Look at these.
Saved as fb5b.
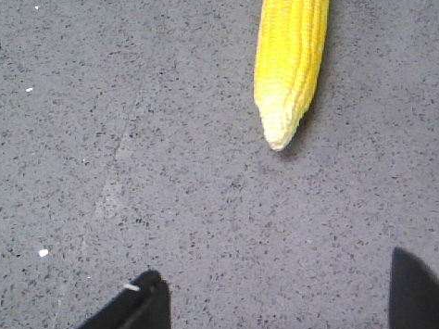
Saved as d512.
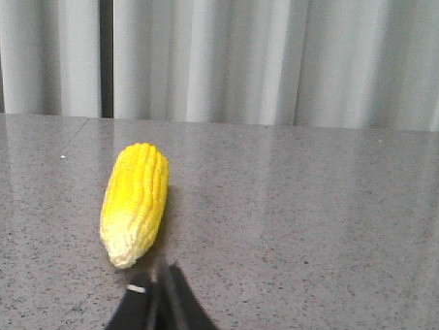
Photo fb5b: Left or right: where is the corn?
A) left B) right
B

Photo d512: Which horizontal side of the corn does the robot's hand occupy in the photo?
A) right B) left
A

